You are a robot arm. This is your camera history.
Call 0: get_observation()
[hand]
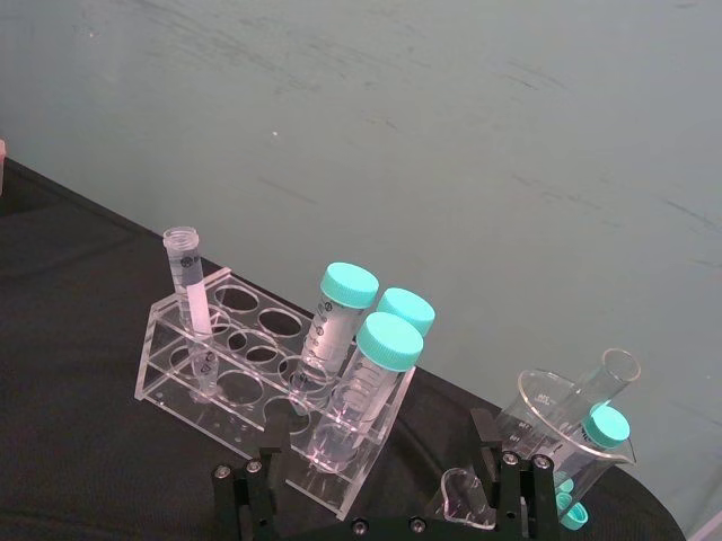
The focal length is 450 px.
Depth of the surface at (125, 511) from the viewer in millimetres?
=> about 233mm
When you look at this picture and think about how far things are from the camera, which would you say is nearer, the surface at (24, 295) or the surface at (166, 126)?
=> the surface at (24, 295)
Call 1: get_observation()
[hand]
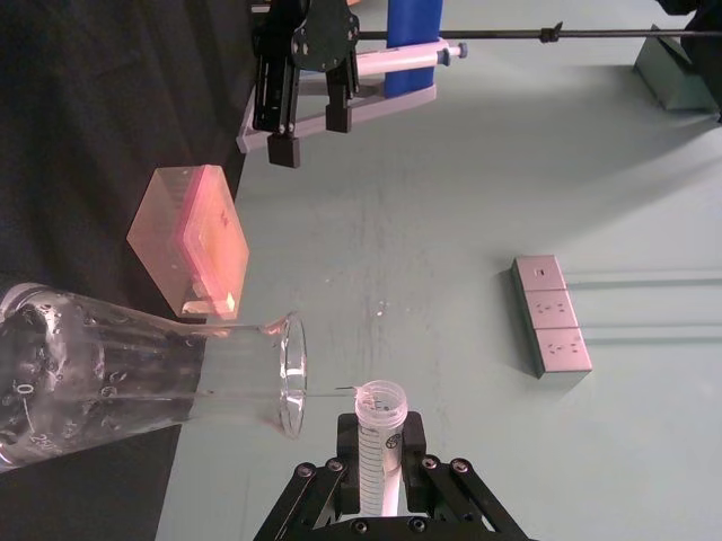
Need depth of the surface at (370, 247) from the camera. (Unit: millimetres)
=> about 993mm
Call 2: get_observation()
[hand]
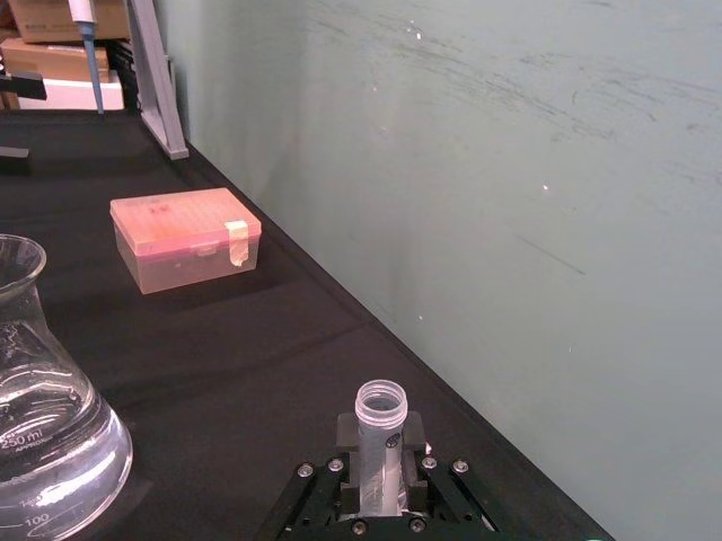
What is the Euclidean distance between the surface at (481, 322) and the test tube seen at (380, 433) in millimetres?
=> about 680mm
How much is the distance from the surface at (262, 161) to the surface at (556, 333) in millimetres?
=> about 912mm
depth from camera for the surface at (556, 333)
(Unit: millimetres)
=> about 681mm
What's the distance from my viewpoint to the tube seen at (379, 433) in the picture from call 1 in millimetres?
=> about 146mm
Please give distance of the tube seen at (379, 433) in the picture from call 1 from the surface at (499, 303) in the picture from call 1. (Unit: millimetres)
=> about 809mm
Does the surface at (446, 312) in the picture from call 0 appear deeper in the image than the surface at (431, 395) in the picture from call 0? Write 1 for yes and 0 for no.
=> 1
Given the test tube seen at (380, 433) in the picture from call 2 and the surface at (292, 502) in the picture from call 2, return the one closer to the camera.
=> the surface at (292, 502) in the picture from call 2
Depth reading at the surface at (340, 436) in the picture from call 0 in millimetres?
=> about 252mm
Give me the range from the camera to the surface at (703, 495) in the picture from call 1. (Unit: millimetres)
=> about 691mm
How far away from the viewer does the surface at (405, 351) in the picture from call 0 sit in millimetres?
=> about 225mm
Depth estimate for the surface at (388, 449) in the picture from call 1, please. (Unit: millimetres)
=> about 149mm
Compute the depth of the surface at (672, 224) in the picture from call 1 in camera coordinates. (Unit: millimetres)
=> about 1024mm
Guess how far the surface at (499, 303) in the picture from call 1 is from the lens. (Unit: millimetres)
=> about 906mm
